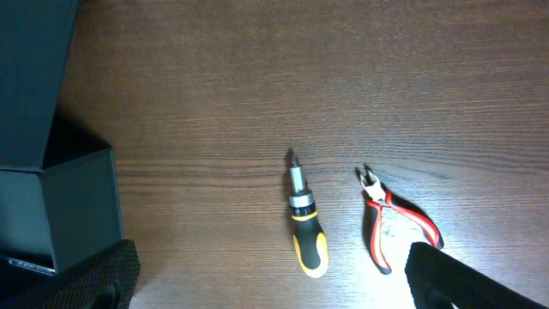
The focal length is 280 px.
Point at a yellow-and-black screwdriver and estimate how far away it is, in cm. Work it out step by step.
Pixel: (310, 239)
Edge pixels: (292, 155), (317, 277)
Span in pixels = √((317 - 292)² + (277 - 155)²) = 125 px
True span ≈ 11.9 cm
Depth = focal length × true span / span in pixels = 280 × 11.9 / 125 = 26.7 cm
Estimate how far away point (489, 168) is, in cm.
25.6
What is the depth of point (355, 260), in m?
0.287
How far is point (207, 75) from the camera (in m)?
0.248
